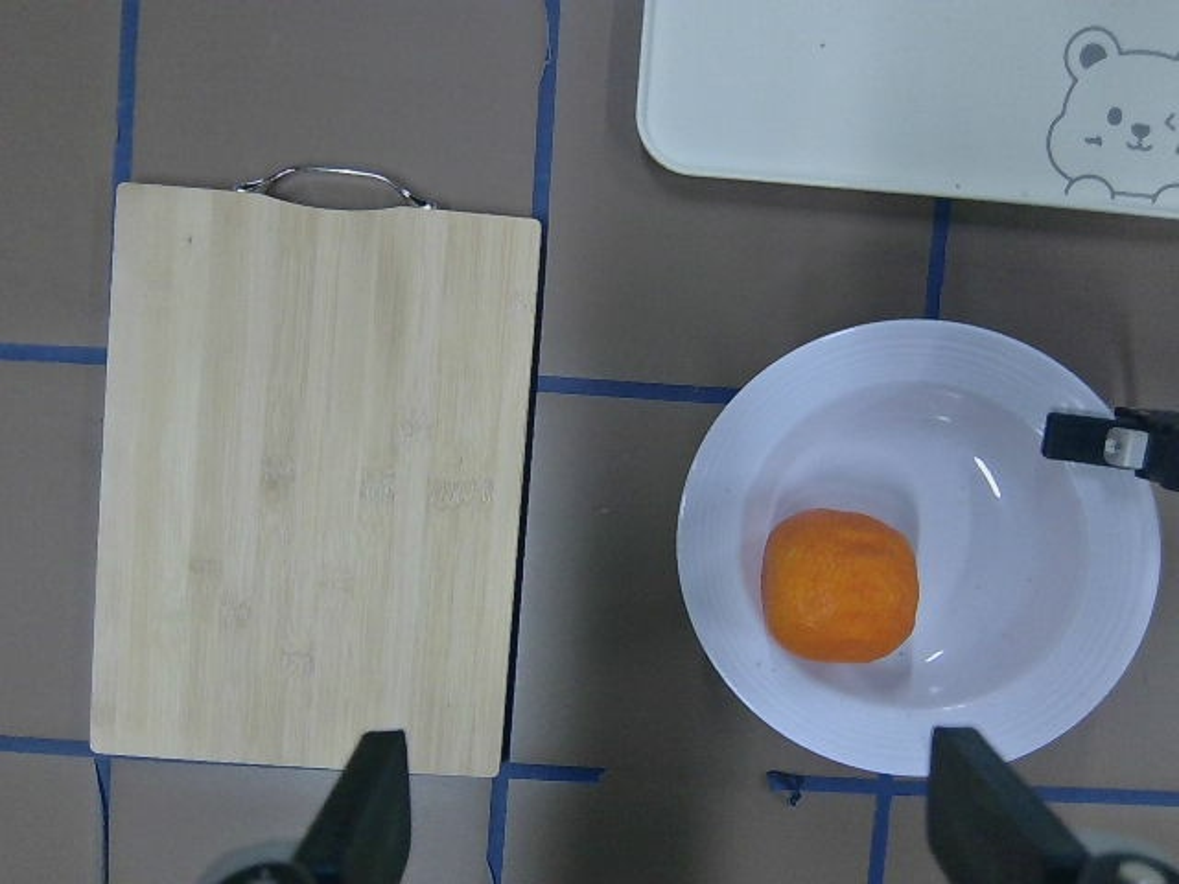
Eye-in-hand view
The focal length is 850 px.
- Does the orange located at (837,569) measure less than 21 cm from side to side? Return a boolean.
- True
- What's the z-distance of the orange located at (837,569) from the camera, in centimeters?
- Around 47.1 cm
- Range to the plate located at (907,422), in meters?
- Around 0.495 m
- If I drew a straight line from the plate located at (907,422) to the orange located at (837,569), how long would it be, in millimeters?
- Around 98 mm
